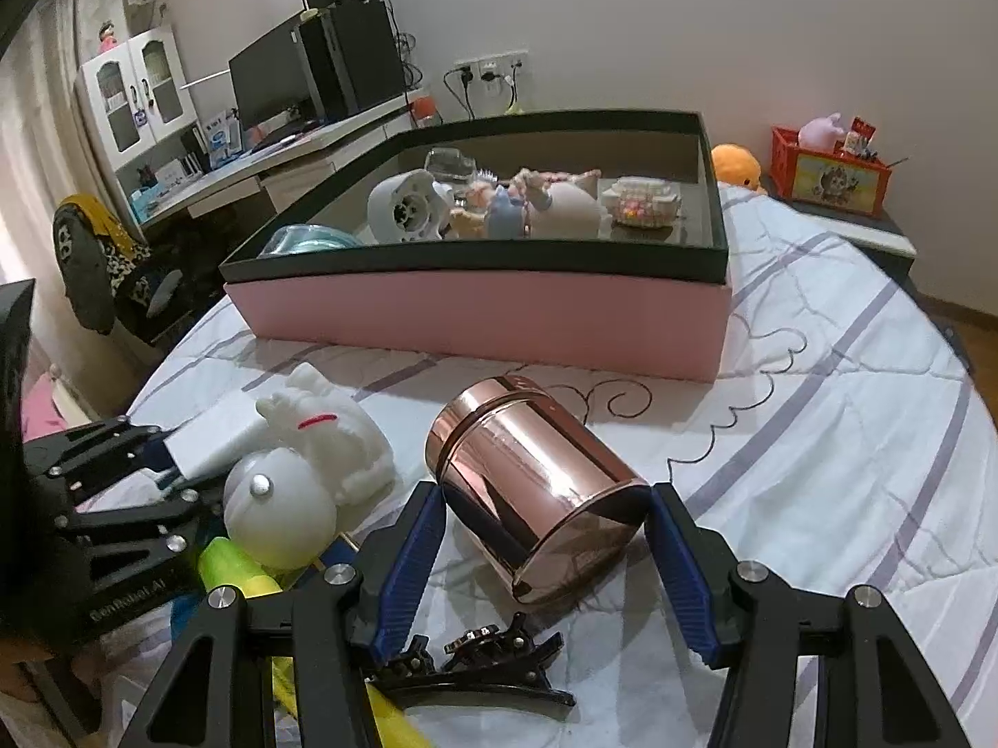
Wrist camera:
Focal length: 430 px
If you extend the line from the white plush toy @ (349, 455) through the rose-gold metal canister beyond the rose-gold metal canister, does it keep heading left or right horizontally?
Answer: right
Suppose the white plush toy stays put and the rose-gold metal canister is blown away from it. Would the rose-gold metal canister drift to the right in the photo?
Answer: yes
If the camera were level and pointing due north, would the orange box @ (824, 178) be toward the west or east?
Answer: east
